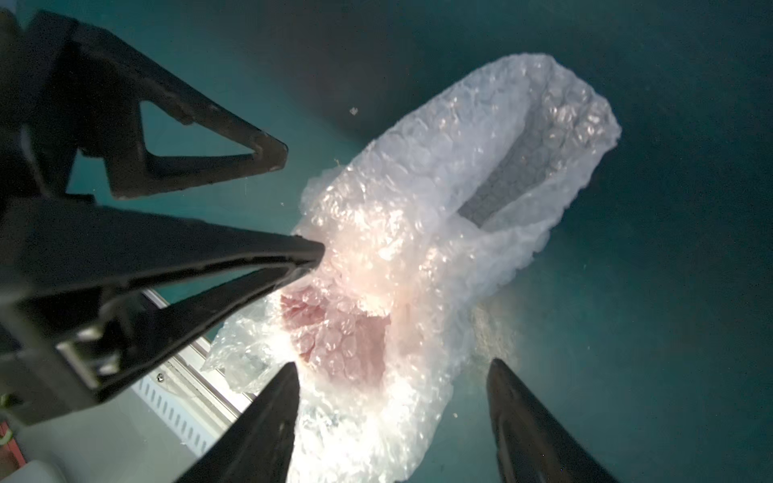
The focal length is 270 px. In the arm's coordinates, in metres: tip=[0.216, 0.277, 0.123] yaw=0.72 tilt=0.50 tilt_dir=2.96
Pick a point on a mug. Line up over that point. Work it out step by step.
Mug: at (342, 335)
Spot straight below the gripper: (435, 294)
Gap right in the image ≈ -0.034 m
Gap up in the image ≈ 0.001 m
Image right, in the arm's axes = (cos(yaw), sin(yaw)) = (cos(0.72), sin(0.72)) = (0.752, 0.659)
Image up, in the arm's axes = (-sin(yaw), cos(yaw)) = (-0.659, 0.752)
Move = gap right × image right + gap up × image up = -0.034 × (0.752, 0.659) + 0.001 × (-0.659, 0.752) = (-0.026, -0.022) m
New position = tip + move = (0.216, 0.277) + (-0.026, -0.022) = (0.190, 0.255) m
Length of the move = √((-0.026)² + (-0.022)²) = 0.034 m
Lined up before moving (within 0.02 m)? 0.034 ≥ 0.02, so no
